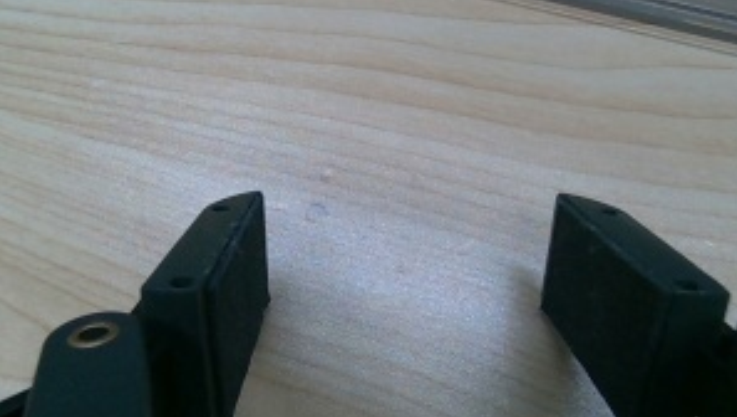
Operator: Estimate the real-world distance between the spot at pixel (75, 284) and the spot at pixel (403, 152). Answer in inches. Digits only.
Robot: 3.1
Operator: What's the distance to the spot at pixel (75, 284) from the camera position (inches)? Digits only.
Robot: 4.5
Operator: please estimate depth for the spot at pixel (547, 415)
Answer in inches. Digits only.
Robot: 4.1
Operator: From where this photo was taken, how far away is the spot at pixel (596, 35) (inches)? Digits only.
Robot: 5.9
